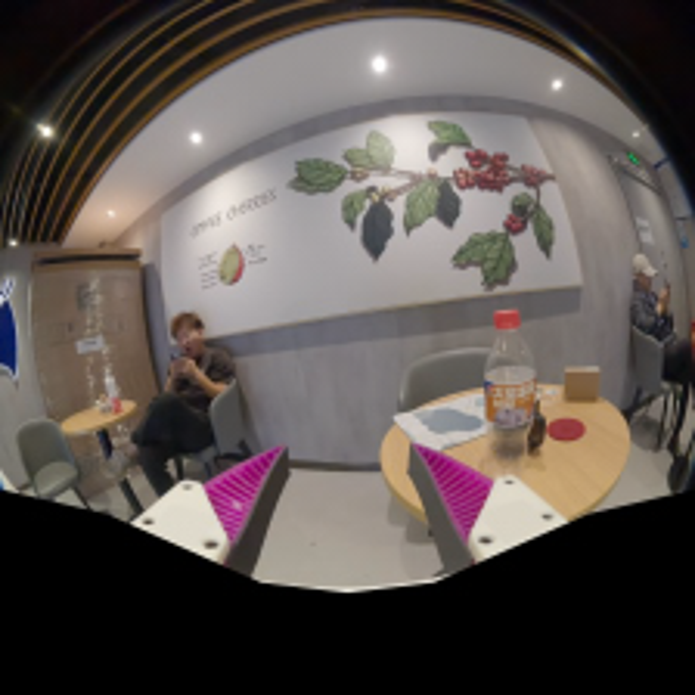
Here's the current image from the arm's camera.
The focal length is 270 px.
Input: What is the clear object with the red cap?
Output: A plastic bottle
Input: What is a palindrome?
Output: A palindrome is a word or phrase that reads the same forwards and backwards.
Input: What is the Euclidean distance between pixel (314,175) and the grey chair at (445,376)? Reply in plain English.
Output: About 1.37 m.
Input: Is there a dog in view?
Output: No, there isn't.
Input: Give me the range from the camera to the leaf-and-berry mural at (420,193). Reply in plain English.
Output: That's 1.29 m.
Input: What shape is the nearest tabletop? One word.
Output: Round
